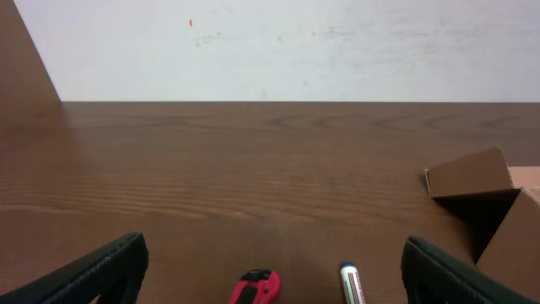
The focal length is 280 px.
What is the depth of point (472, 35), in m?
0.498
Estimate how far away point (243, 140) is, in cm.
47.6
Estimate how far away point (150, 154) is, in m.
0.445
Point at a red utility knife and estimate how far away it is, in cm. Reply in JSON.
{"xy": [257, 287], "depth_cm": 24.2}
